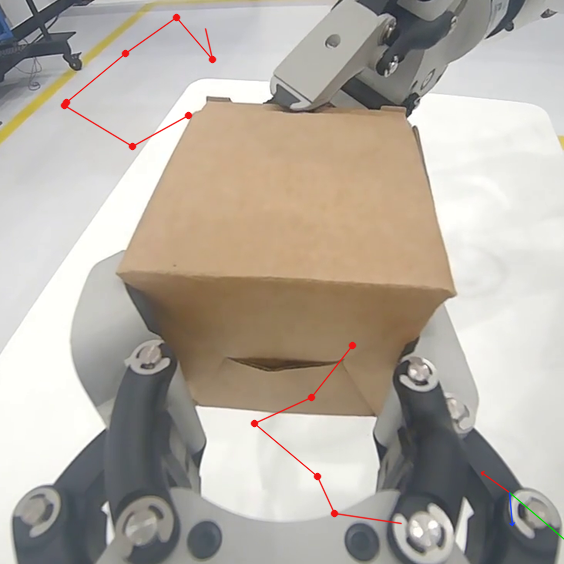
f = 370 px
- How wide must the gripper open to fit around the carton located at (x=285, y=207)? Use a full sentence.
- The estimated width of the carton located at (x=285, y=207) is 3.1 inches.
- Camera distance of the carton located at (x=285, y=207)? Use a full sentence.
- From the viewpoint of this photo, the carton located at (x=285, y=207) is 3.9 inches away.
